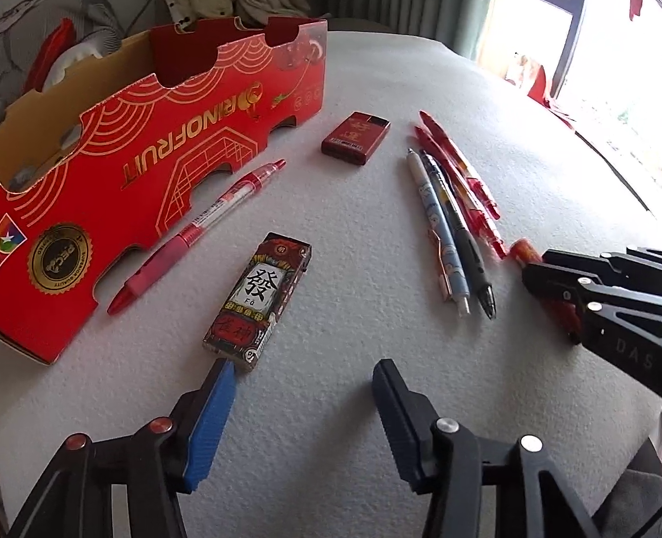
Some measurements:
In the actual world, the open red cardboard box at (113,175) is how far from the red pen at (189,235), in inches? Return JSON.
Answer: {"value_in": 2.1}
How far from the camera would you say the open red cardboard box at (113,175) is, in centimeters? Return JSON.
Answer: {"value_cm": 10.1}
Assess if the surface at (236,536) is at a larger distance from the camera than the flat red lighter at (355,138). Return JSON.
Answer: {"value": false}
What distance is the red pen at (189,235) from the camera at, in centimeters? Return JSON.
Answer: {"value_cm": 14.5}
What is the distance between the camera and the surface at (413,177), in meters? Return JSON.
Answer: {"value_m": 0.195}
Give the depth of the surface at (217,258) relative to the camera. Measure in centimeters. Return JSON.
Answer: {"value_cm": 14.5}
